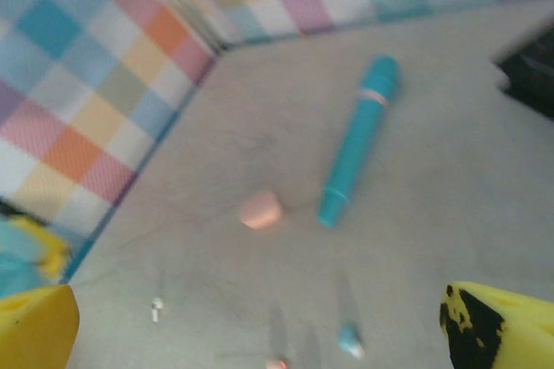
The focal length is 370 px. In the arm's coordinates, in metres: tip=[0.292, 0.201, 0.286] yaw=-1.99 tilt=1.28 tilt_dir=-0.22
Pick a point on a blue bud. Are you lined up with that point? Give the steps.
Blue bud: pixel (350, 340)
Going straight down, the gripper lands: below the image
Offset right in the image ≈ -0.070 m
Offset up in the image ≈ 0.074 m
Image right, in the arm's axes = (cos(yaw), sin(yaw)) = (cos(-1.99), sin(-1.99)) = (-0.407, -0.913)
Image up, in the arm's axes = (-sin(yaw), cos(yaw)) = (0.913, -0.407)
Move = offset right × image right + offset up × image up = -0.070 × (-0.407, -0.913) + 0.074 × (0.913, -0.407) = (0.096, 0.034) m
New position = tip + move = (0.292, 0.201) + (0.096, 0.034) = (0.388, 0.235) m
Distance to move = √(0.096² + 0.034²) = 0.102 m
Lined up (within 0.02 m)? 0.102 ≥ 0.02, so no
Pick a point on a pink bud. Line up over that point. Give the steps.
Pink bud: pixel (277, 368)
Going straight down, the gripper lands: below the image
Offset right in the image ≈ -0.151 m
Offset up in the image ≈ 0.063 m
Image right, in the arm's axes = (cos(yaw), sin(yaw)) = (cos(-1.99), sin(-1.99)) = (-0.407, -0.913)
Image up, in the arm's axes = (-sin(yaw), cos(yaw)) = (0.913, -0.407)
Move = offset right × image right + offset up × image up = -0.151 × (-0.407, -0.913) + 0.063 × (0.913, -0.407) = (0.119, 0.112) m
New position = tip + move = (0.292, 0.201) + (0.119, 0.112) = (0.411, 0.313) m
Distance to move = √(0.119² + 0.112²) = 0.163 m
Lined up already (within 0.02 m)? 0.163 ≥ 0.02, so no
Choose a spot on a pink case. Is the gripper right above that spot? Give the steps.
Pink case: pixel (261, 208)
Going straight down, the gripper lands: below the image
Offset right in the image ≈ -0.152 m
Offset up in the image ≈ 0.248 m
Image right, in the arm's axes = (cos(yaw), sin(yaw)) = (cos(-1.99), sin(-1.99)) = (-0.407, -0.913)
Image up, in the arm's axes = (-sin(yaw), cos(yaw)) = (0.913, -0.407)
Move = offset right × image right + offset up × image up = -0.152 × (-0.407, -0.913) + 0.248 × (0.913, -0.407) = (0.288, 0.038) m
New position = tip + move = (0.292, 0.201) + (0.288, 0.038) = (0.580, 0.239) m
Distance to move = √(0.288² + 0.038²) = 0.290 m
Lined up (within 0.02 m)? 0.290 ≥ 0.02, so no
